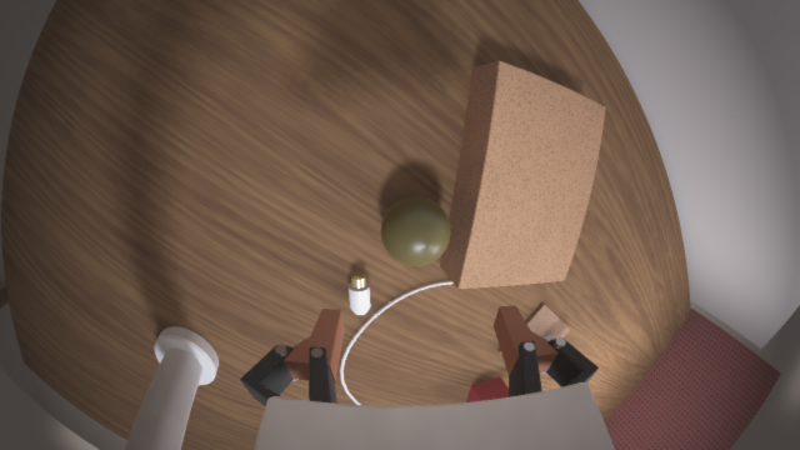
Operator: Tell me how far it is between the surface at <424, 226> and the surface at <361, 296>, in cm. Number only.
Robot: 10.6
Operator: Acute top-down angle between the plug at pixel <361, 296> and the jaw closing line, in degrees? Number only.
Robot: 89
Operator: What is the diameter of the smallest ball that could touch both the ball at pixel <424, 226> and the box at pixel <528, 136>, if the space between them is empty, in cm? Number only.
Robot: 1.5
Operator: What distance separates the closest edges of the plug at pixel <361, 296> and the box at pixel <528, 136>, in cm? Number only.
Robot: 8.2
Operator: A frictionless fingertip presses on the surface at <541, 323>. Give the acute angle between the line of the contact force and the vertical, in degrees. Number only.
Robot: 0
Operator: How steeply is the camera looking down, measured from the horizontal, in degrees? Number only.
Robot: 66
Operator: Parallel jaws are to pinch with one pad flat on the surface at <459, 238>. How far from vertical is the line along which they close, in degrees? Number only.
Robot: 90
